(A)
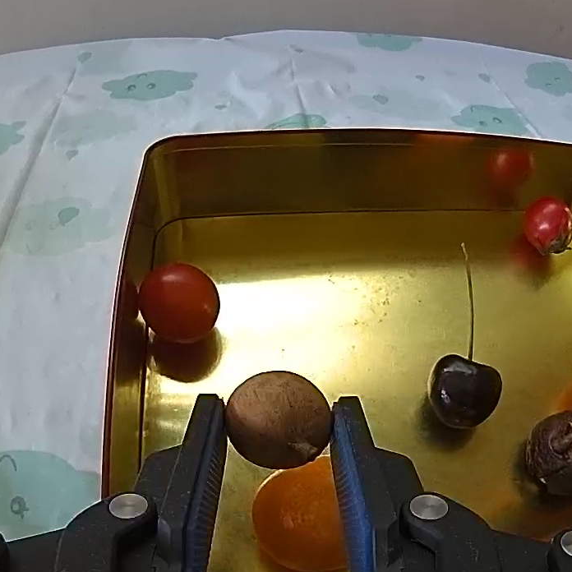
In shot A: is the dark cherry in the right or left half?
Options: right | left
right
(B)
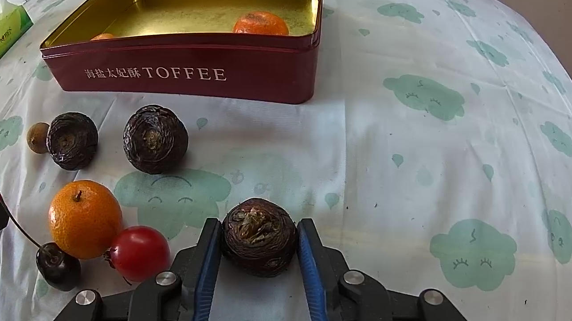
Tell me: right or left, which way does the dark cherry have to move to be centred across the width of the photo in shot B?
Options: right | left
right
